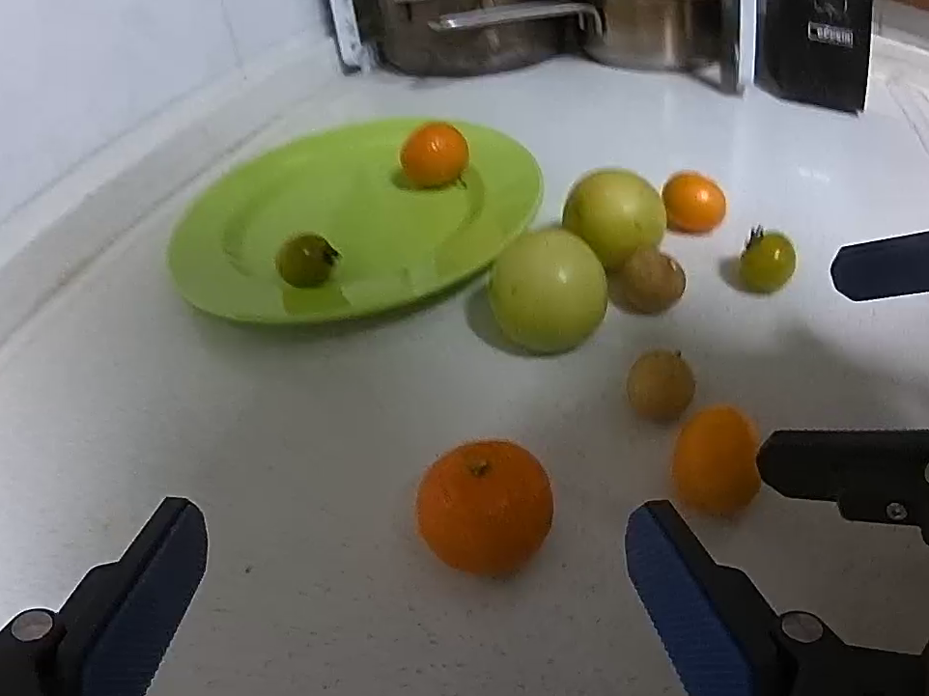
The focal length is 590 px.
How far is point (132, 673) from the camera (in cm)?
7.2
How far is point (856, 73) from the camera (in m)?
0.36
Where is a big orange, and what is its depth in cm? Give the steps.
Location: (482, 506)
Edges: (416, 508), (552, 508)
Size in the image = 552 - 416 = 136 px
Physical size ≈ 4.0 cm
Distance = focal length * physical size / size in the image = 590 * 4.0 / 136 = 17.4 cm
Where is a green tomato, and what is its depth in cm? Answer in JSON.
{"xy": [767, 262], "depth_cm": 23.5}
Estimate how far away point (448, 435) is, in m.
0.22
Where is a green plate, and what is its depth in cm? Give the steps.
Location: (402, 240)
Edges: (169, 267), (541, 174)
Size in the image = sqrt((541 - 169)^2 + (267 - 174)^2) = 383 px
Physical size ≈ 21.5 cm
Distance = focal length * physical size / size in the image = 590 * 21.5 / 383 = 33.1 cm
